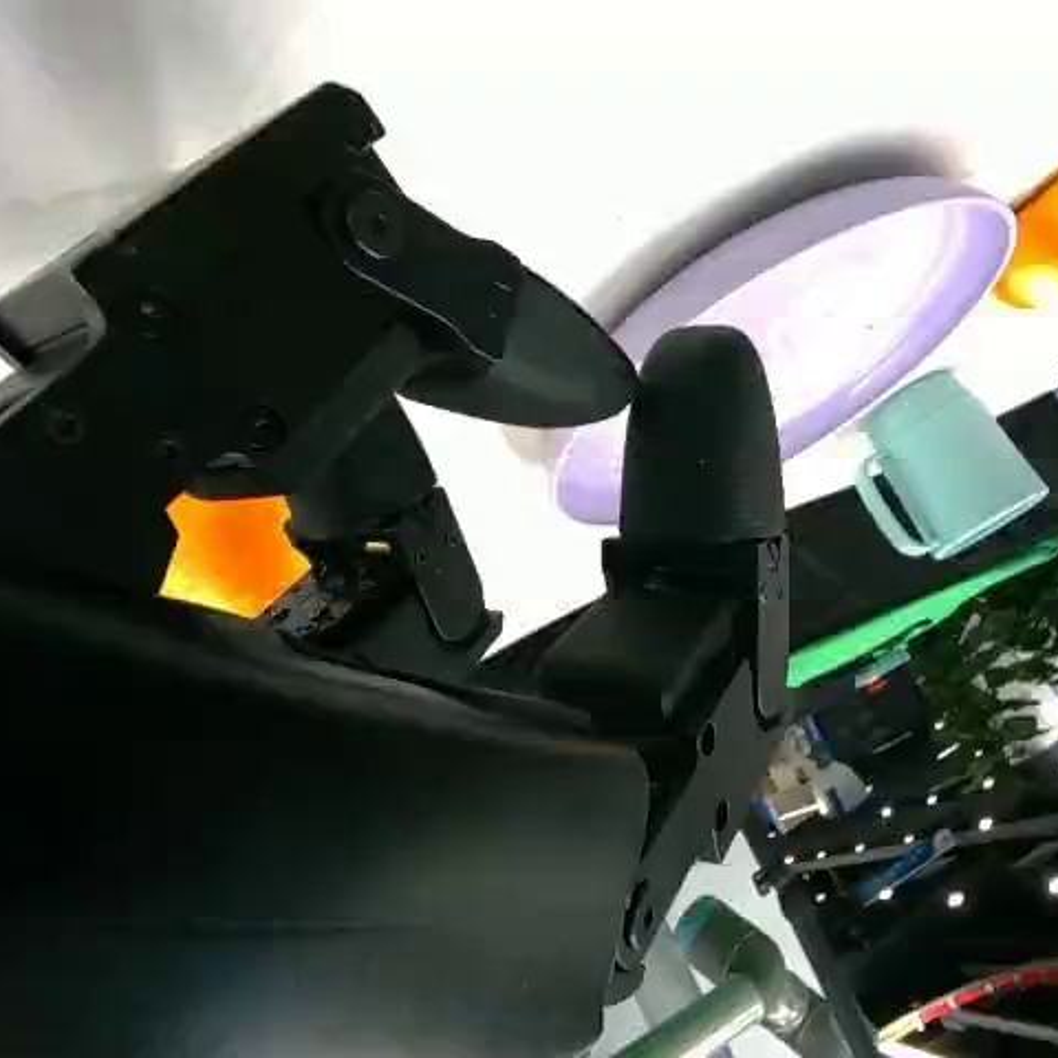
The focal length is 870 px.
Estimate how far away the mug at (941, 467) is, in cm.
52.1
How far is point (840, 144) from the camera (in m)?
0.24
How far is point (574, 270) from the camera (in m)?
0.23
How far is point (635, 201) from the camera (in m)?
0.22
